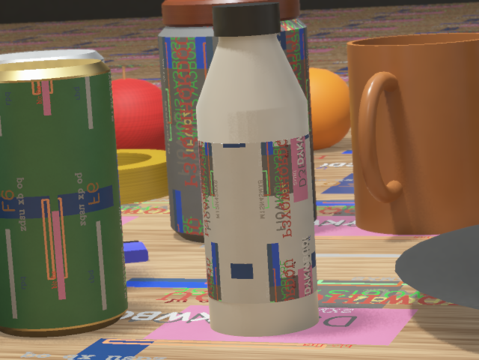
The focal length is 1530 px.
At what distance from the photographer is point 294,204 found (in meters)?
0.68

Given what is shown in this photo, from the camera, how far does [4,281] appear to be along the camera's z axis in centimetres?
69.9

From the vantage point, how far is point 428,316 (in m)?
0.69

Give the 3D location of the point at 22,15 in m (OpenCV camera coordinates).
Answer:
(-0.556, -0.420, 3.925)

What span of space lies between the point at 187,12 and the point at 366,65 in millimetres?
107

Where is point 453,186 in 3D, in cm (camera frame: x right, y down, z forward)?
(12.2, 0.4, 87.8)

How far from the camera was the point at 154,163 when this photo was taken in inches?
42.11

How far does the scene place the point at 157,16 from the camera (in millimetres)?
3810

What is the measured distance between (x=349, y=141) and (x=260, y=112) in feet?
2.11

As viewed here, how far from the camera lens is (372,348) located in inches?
25.51

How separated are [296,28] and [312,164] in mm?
82

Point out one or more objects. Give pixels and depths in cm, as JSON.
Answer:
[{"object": "can", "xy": [59, 200], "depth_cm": 68.8}, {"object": "plug", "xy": [135, 252], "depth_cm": 85.3}]

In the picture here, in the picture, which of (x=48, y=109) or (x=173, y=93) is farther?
(x=173, y=93)

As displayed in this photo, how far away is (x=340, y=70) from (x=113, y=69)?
1.330 feet

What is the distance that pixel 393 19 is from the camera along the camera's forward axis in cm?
306.1

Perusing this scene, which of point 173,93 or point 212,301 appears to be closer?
point 212,301

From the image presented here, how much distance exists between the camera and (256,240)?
0.67m

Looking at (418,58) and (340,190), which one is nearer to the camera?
(418,58)
